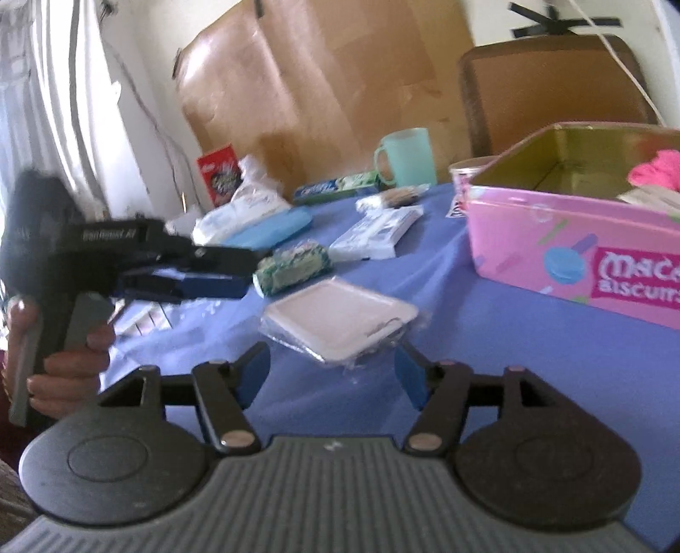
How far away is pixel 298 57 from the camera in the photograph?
0.548 metres

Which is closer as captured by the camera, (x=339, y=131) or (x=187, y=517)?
(x=187, y=517)

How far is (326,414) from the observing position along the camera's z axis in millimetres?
149

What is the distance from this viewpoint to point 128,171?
816 millimetres

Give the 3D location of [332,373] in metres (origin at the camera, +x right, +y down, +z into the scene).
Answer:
(0.001, 0.056, 0.171)

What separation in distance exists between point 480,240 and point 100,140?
1185 millimetres

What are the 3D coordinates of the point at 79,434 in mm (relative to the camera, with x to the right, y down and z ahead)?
(-54, 34, 45)

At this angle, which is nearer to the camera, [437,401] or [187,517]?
[187,517]

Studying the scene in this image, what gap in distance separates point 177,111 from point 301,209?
646 millimetres

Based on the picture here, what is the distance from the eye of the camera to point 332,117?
597 mm

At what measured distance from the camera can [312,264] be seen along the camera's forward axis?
11.32 inches

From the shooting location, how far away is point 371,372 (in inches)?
6.38

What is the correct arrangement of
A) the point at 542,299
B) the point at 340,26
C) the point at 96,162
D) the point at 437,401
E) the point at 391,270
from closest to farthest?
1. the point at 437,401
2. the point at 542,299
3. the point at 391,270
4. the point at 340,26
5. the point at 96,162

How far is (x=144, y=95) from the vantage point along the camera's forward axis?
0.771 metres

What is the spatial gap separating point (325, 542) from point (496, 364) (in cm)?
13.7

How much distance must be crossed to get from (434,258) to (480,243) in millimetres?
65

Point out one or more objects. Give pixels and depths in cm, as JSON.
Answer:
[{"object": "tin", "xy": [574, 243], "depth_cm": 12.5}, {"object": "green tissue pack", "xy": [293, 266], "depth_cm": 28.4}]

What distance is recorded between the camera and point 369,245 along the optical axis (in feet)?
0.940
